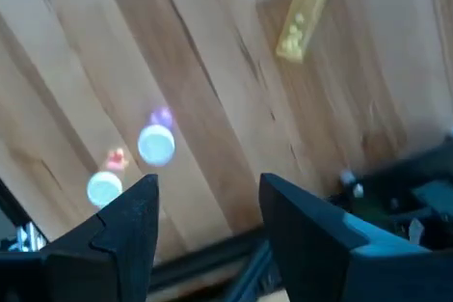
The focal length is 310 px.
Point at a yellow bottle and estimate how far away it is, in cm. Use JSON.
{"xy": [300, 16], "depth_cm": 25.8}
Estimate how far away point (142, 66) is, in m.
0.270
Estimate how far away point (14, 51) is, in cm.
26.3
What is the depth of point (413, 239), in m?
0.261
